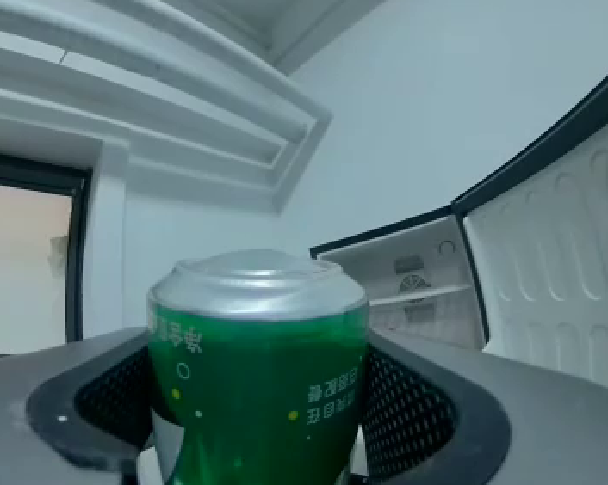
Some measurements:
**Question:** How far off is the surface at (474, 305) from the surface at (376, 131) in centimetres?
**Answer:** Approximately 83.5 centimeters.

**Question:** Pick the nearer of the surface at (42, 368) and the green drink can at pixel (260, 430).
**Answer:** Closer: the surface at (42, 368)

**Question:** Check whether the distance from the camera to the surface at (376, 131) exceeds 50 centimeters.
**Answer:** yep

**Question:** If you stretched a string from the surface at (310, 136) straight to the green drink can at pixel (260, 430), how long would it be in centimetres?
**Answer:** It comes to 148.8 centimeters.

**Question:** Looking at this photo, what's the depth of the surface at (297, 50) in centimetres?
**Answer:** It's about 153.2 centimeters away.

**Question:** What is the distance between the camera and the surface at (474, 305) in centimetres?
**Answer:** 68.1 centimeters or so.

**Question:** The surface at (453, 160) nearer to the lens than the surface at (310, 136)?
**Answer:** yep

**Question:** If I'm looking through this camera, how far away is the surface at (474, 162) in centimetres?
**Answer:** The camera is 87.4 centimeters from the surface at (474, 162).

